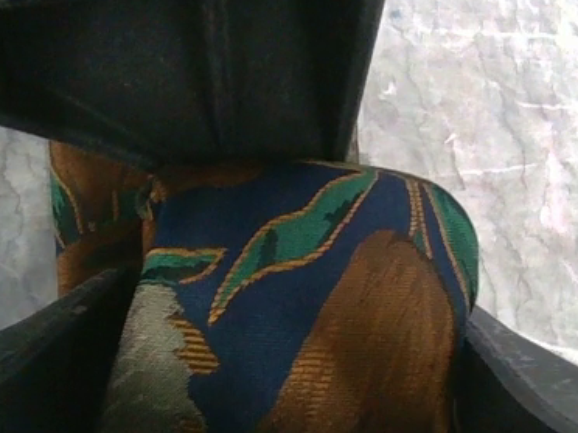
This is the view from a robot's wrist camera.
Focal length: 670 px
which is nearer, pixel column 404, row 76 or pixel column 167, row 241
pixel column 167, row 241
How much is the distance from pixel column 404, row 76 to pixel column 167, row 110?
roughly 9.5 cm
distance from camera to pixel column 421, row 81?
roughly 18.7 cm
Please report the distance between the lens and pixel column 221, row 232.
roughly 11.4 cm
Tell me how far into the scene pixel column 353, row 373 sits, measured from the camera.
roughly 10.8 cm
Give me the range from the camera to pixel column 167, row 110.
roughly 11.1 cm
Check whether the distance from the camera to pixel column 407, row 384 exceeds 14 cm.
no
